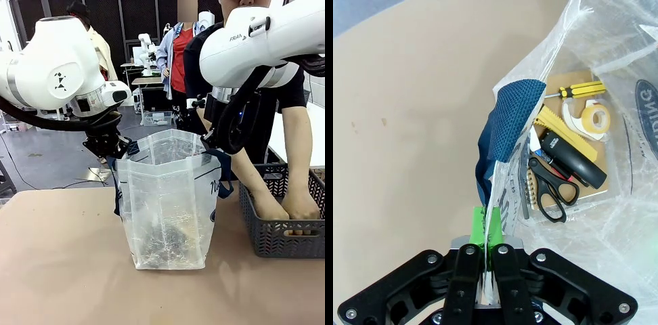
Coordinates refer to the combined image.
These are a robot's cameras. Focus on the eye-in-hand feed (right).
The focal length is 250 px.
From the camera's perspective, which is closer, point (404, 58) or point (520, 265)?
point (520, 265)

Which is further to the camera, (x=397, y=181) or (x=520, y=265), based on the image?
(x=397, y=181)

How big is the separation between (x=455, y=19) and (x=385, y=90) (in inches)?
6.52

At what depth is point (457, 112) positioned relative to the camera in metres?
0.375

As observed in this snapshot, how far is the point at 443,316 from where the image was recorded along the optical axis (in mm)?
67

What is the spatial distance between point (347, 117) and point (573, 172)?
37.2cm

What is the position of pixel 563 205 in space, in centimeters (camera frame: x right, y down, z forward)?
(11.1, 7.0, 38.7)

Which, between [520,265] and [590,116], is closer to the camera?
[520,265]

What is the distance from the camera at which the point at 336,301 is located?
36.6cm

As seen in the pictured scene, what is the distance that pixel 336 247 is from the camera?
36.0cm

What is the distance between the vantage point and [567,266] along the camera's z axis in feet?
0.318

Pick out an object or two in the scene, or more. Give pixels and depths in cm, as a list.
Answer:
- navy strap handle (513, 117): 13.3 cm
- yellow-handled screwdriver (579, 89): 36.4 cm

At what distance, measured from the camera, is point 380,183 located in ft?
1.201

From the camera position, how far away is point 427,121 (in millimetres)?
370

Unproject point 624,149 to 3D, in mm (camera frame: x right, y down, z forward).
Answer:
(219, -22, 379)

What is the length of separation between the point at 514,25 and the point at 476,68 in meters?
0.105

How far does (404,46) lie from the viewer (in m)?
0.354

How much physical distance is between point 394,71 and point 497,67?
0.168 meters
